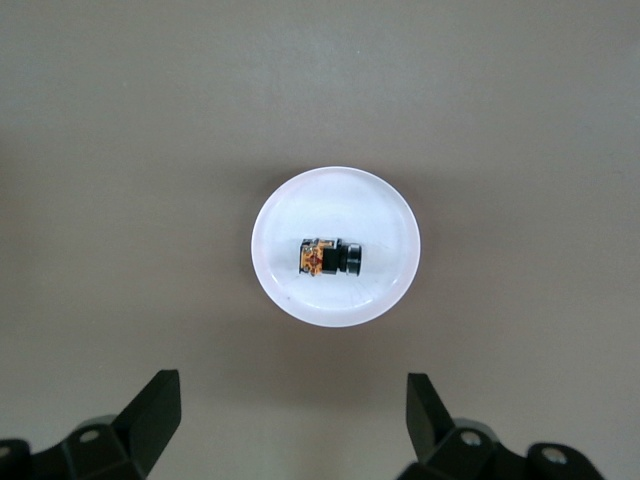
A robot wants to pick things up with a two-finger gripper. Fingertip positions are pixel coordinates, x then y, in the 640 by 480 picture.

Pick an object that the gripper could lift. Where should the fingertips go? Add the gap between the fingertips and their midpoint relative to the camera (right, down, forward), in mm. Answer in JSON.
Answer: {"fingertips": [[343, 160], [344, 190]], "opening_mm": 32, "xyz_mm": [23, -70, 413]}

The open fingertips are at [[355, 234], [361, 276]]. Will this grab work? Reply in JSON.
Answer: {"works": true}

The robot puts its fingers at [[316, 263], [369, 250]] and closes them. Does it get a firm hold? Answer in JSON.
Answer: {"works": false, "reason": "finger_hits_object"}

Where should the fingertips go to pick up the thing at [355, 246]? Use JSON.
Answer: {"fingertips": [[330, 231], [330, 277]]}

